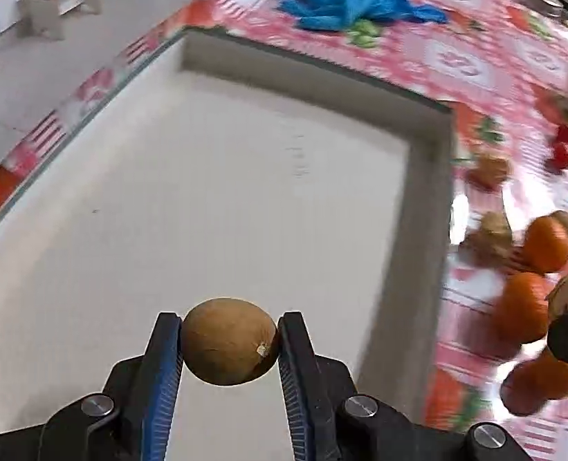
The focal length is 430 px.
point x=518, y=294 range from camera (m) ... 0.200
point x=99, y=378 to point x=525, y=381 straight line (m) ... 0.220
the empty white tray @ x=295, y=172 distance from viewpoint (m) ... 0.263
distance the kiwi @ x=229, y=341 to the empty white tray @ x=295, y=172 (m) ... 0.172
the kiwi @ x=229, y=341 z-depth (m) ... 0.104
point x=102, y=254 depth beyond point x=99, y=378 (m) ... 0.037
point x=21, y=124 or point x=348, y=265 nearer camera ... point x=348, y=265
